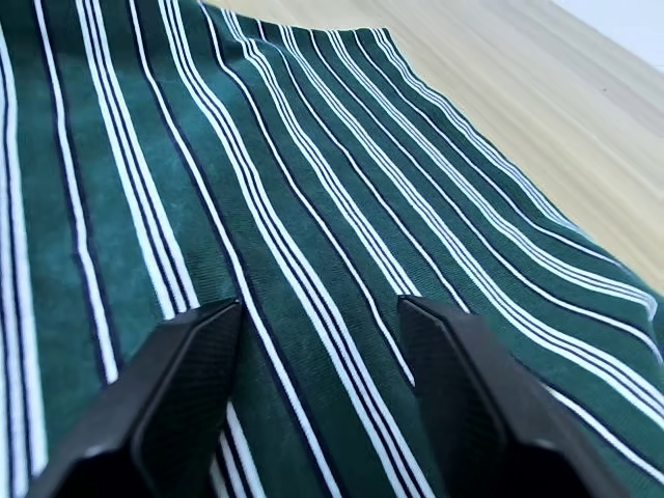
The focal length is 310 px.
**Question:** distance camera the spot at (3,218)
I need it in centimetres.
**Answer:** 9.8

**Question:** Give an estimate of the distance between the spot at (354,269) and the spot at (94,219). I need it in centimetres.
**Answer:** 9.1

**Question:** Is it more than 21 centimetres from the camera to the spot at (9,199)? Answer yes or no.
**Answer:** no

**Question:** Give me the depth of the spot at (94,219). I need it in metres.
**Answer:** 0.105

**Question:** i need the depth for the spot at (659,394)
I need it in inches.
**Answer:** 4.1

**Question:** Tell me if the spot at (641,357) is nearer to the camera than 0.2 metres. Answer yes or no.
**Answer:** yes

